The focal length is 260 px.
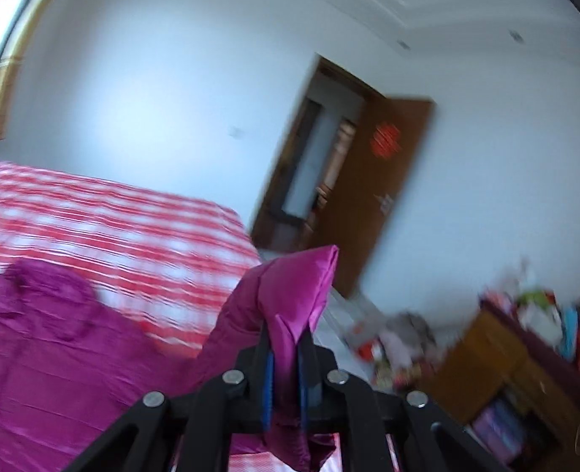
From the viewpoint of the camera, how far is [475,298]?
135.8 cm

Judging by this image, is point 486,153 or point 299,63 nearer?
point 486,153

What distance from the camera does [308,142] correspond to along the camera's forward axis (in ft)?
13.207

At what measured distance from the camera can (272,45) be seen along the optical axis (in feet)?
6.175

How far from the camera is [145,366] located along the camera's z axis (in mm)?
275

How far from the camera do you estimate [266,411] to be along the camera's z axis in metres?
0.061

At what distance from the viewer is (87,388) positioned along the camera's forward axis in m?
0.206

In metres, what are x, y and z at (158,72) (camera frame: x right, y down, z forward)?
(-1.076, -1.417, 1.644)

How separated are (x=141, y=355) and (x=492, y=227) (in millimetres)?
1908

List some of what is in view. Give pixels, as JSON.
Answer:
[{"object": "jacket", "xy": [37, 354]}, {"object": "cluttered wooden cabinet", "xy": [522, 379]}]

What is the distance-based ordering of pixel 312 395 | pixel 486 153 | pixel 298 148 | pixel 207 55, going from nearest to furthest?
pixel 312 395
pixel 486 153
pixel 207 55
pixel 298 148

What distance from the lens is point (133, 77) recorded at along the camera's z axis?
1571 millimetres

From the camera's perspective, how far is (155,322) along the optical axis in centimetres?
40.3

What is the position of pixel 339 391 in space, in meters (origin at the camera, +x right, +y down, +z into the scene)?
(0.015, 0.045, 0.065)

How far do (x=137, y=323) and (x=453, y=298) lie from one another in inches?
72.25

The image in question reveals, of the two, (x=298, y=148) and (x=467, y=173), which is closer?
(x=467, y=173)

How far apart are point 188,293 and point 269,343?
499 millimetres

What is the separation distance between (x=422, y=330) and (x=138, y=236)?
167.2 centimetres
